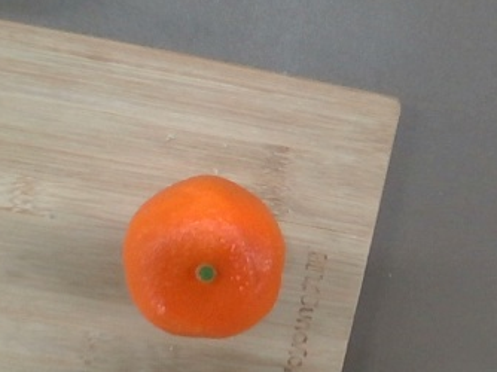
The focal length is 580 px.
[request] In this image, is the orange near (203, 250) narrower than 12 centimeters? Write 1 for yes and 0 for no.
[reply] 1
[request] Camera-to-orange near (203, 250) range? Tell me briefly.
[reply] 23.6 centimeters, roughly.
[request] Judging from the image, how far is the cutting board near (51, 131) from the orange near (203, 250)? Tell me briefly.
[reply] Close to 10.8 centimeters.
